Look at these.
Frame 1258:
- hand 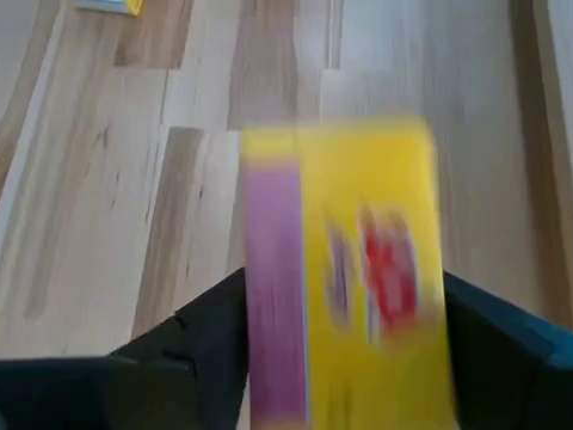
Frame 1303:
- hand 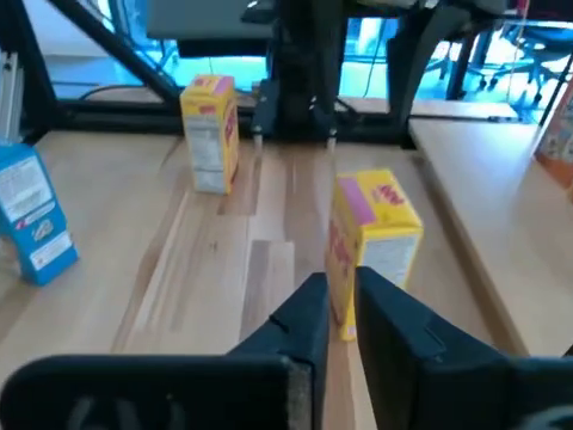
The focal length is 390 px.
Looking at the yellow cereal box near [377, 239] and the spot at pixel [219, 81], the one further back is the spot at pixel [219, 81].
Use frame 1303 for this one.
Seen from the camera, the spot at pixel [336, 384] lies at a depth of 11 in.
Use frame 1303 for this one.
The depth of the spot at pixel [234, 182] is 19 in.
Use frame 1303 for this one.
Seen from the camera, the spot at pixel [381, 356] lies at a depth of 3 in.
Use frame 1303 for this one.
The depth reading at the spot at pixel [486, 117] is 24 in.
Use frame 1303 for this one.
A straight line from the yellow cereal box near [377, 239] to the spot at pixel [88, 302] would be 10 in long.
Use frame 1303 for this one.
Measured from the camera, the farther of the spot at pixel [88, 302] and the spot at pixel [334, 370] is the spot at pixel [88, 302].
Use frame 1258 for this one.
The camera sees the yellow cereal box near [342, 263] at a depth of 3 in.
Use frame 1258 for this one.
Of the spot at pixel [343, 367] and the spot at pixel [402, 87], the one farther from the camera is the spot at pixel [402, 87].
